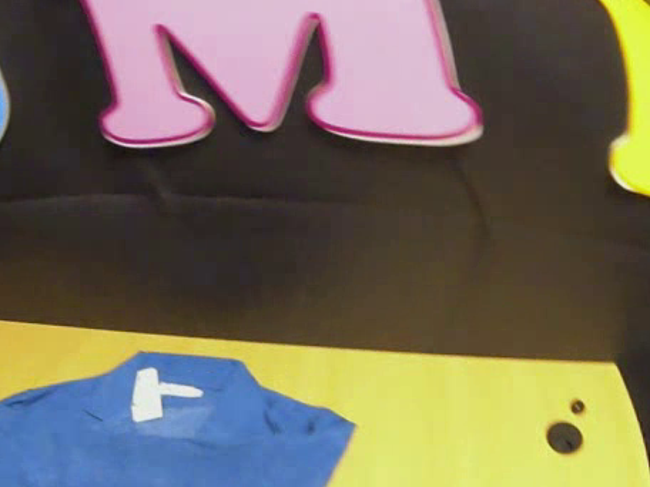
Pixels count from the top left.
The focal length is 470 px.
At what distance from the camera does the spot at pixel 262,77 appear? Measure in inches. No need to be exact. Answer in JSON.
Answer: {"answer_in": 16}
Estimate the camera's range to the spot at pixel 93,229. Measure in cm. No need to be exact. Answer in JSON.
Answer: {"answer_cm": 51}
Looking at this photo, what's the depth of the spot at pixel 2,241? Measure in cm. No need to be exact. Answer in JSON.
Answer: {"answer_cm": 51}
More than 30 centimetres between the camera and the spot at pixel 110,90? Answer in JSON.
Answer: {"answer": true}
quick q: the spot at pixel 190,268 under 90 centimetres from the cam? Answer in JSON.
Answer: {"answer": true}
